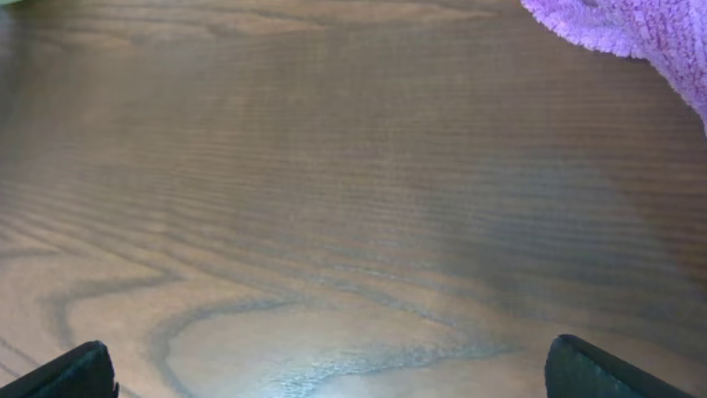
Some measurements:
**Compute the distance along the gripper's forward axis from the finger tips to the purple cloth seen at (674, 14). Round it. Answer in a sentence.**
The purple cloth seen at (674, 14) lies ahead of the gripper tips, along the gripper axis, by 4 in.

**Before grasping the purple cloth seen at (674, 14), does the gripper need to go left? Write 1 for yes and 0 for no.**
0

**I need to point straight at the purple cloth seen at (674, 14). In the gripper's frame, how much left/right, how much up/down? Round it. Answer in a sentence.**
The gripper should go 5 in to the right and 3 in up.

